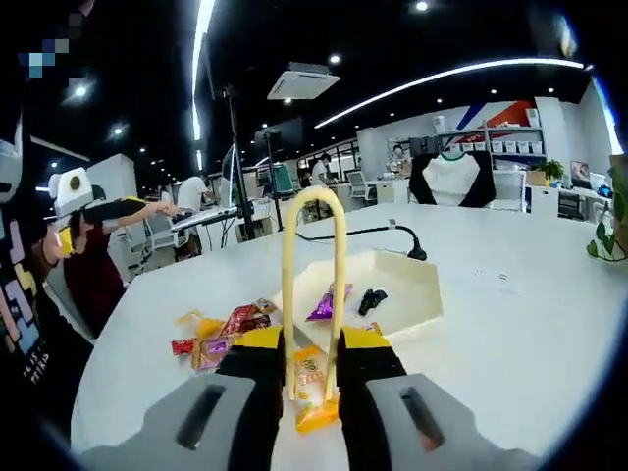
What is the distance between the camera and the spot at (422, 132)? Report lengths in metres. Digits only.
Answer: 4.34
the spot at (414, 142) further than 5.4 m from cam
Answer: No
From the camera's point of view, is the spot at (256, 132) or the spot at (451, 127) farther away?
Answer: spot at (451, 127)
Give me the range from the camera to the spot at (194, 286). Report lengths in metres. Digits only.
Answer: 0.38
Tell me: the spot at (196, 302) or the spot at (424, 226), which is nearer the camera?
Answer: spot at (196, 302)
Between the spot at (451, 127) and the spot at (424, 226), what's the distance? Report lengths in metres. Digits only.
Answer: 5.19
